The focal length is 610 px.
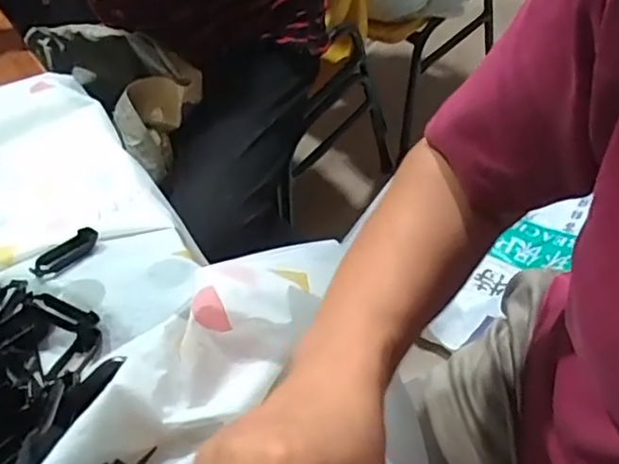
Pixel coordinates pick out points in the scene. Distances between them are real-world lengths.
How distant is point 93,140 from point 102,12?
13.62 inches

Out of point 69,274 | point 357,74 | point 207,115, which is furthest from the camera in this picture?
point 357,74

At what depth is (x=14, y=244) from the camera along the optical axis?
50.2cm

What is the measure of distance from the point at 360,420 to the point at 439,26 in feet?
3.357

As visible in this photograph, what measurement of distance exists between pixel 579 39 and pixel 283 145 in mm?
560

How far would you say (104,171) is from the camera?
1.853ft

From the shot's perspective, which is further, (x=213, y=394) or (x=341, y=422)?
(x=213, y=394)

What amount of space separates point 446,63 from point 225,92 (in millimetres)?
742

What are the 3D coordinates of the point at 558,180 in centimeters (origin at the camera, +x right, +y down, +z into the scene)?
(13.5, -2.8, 33.3)

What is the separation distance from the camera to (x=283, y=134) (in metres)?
0.798

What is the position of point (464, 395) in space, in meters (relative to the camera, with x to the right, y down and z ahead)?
(0.127, 0.134, 0.503)

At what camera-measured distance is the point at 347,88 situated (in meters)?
1.052

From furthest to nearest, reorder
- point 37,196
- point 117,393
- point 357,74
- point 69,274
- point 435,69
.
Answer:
point 435,69, point 357,74, point 37,196, point 69,274, point 117,393

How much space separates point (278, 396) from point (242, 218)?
50.1 centimetres

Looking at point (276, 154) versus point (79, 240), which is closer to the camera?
point (79, 240)

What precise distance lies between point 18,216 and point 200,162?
0.266m

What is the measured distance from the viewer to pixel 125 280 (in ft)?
1.546

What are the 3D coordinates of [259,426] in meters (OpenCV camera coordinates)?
(-0.019, 0.076, 0.239)

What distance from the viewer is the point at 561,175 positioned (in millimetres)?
328

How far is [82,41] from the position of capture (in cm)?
86.9

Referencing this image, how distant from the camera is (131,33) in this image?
2.645ft

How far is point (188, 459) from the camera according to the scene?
378 millimetres
